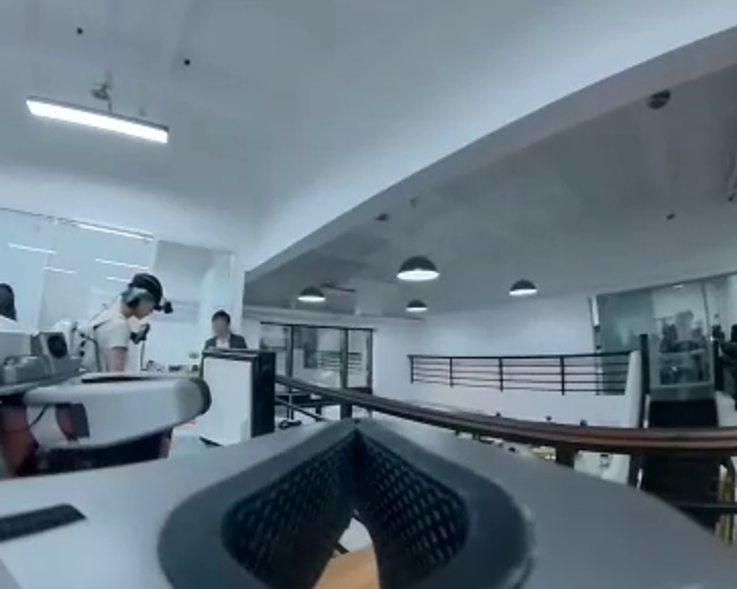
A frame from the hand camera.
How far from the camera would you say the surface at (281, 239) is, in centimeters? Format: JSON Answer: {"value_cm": 294.0}
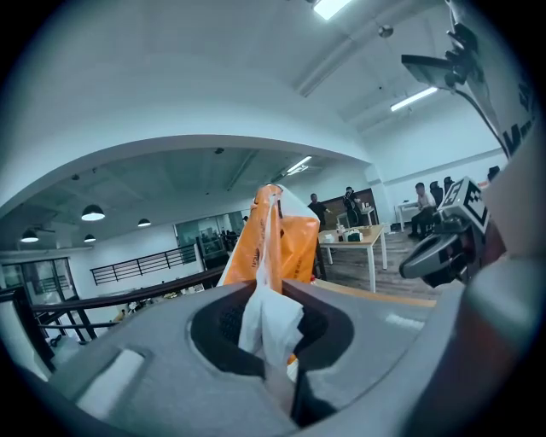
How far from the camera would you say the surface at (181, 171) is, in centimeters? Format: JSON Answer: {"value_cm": 375.6}
